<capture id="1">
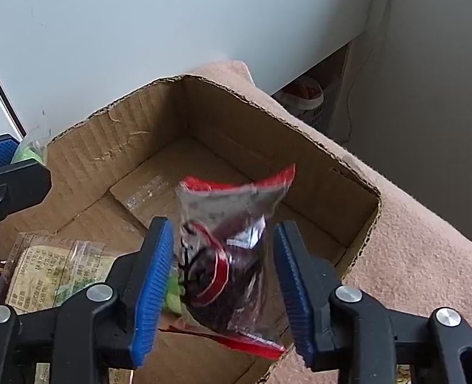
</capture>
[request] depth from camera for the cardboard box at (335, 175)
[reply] approx. 0.184m
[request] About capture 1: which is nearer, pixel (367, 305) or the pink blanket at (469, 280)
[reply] pixel (367, 305)
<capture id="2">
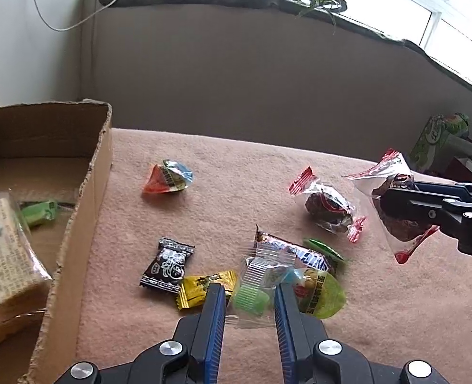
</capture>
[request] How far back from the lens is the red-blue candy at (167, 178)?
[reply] approx. 0.266m
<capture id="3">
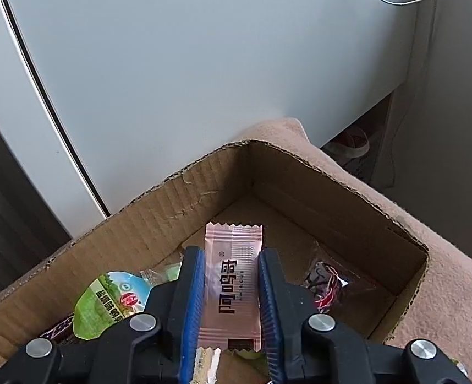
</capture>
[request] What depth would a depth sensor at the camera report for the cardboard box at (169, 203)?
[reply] approx. 0.241m
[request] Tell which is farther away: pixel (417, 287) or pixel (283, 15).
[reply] pixel (283, 15)
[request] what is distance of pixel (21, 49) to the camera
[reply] approx. 0.174m
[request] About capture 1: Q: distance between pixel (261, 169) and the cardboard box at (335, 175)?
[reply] approx. 0.064m
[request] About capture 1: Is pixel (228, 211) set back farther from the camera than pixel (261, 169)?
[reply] no
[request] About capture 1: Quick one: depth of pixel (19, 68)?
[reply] approx. 0.203m
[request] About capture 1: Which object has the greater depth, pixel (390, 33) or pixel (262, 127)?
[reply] pixel (390, 33)
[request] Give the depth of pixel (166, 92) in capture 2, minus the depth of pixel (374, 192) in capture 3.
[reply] 0.454m
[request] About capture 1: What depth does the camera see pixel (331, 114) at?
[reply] approx. 0.806m
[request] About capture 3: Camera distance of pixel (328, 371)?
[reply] approx. 0.067m
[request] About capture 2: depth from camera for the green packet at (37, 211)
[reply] approx. 0.210m
